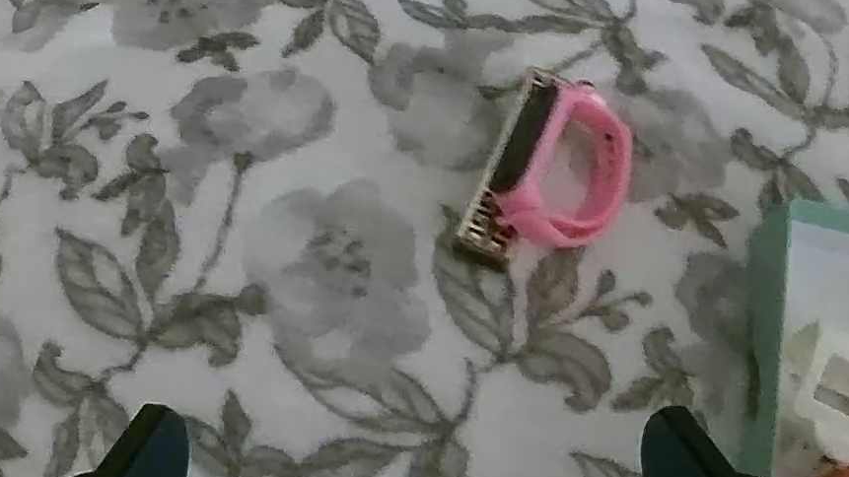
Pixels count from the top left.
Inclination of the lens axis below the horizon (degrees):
69 degrees
